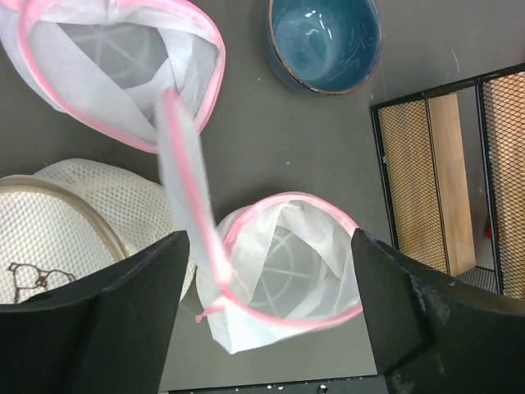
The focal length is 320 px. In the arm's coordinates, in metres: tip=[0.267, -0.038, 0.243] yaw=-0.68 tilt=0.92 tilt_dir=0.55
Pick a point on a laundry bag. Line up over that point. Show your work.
Laundry bag: at (99, 59)
Spot straight below the gripper: (189, 211)
Gap right in the image: about -0.087 m
Gap up in the image: about 0.144 m
Image right, in the arm's axes = (cos(yaw), sin(yaw)) = (cos(-0.68), sin(-0.68)) = (0.778, -0.629)
Image up, in the arm's axes = (-sin(yaw), cos(yaw)) = (0.629, 0.778)
Move = gap right * image right + gap up * image up = -0.087 * (0.778, -0.629) + 0.144 * (0.629, 0.778) = (0.023, 0.167) m
Target = tip + move = (0.267, -0.038) + (0.023, 0.167) = (0.290, 0.129) m
Length of the move = sqrt(0.023^2 + 0.167^2) = 0.169 m
Lined up to begin with (within 0.02 m)? 0.169 >= 0.02, so no
